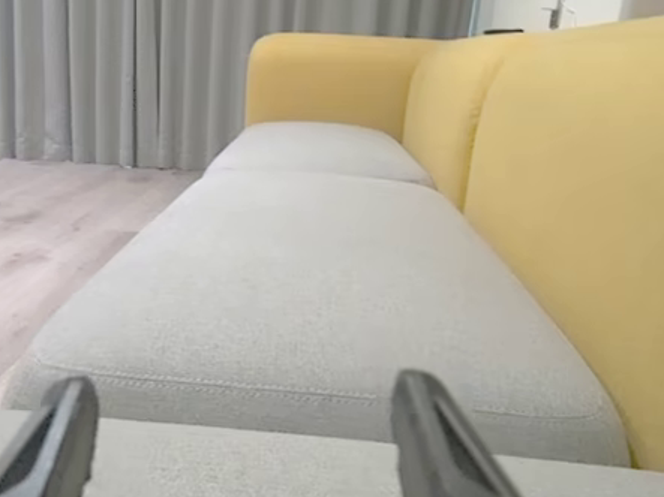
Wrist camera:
Operator: Measure the straight-line distance from the spot at column 74, row 171 to the spot at column 150, row 211. Give it in m.
Robot: 0.95
Operator: camera to the spot at column 150, row 211 distance pls
Give it in m.
Robot: 2.73
Operator: How much is the distance from the spot at column 498, row 268 to the spot at column 559, row 105? Give it in m.
Robot: 0.26
Operator: is the spot at column 498, row 268 behind the spot at column 463, row 458 depth-wise
Write 1 for yes and 0 for no.
Robot: 1
Operator: Determine the distance from the spot at column 260, row 26 to the spot at column 5, row 35. Give it in m.
Robot: 1.24
Operator: 0.6 m: is the spot at column 559, row 105 farther than that from the camera? Write 1 for yes and 0 for no.
Robot: 1
Operator: How much distance separates the camera from the spot at column 5, row 35? Give it in m.
Robot: 3.55
